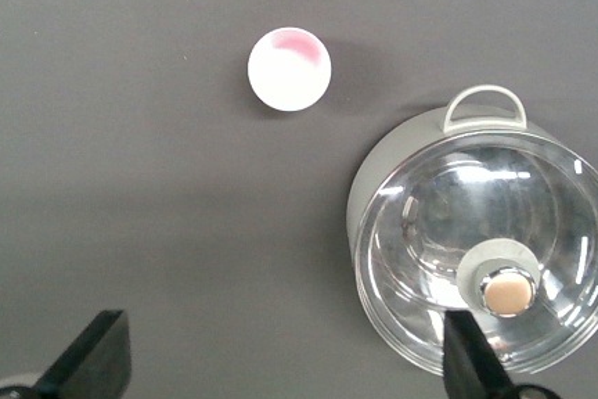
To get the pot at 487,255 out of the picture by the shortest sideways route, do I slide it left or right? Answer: right
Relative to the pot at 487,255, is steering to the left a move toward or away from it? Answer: away from
